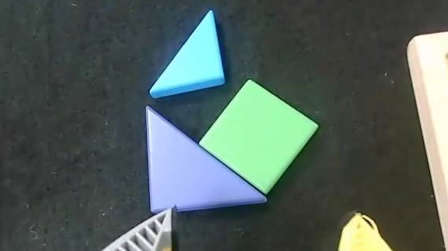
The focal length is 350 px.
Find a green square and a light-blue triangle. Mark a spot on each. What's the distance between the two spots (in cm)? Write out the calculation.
Green square: pixel (258, 136), depth ≈ 14.0 cm
Light-blue triangle: pixel (193, 60), depth ≈ 15.5 cm
Offset across the image ≈ 4.3 cm
Depth offset = 15.5 - 14.0 = 1.5 cm
Distance = √(offset across the image² + depth offset²) = √(4.3² + 1.5²) = 4.6 cm
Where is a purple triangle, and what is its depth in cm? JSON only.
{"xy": [183, 174], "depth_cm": 14.2}
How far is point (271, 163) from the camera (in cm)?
13.7
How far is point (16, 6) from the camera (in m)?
0.190
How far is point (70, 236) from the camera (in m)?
0.155
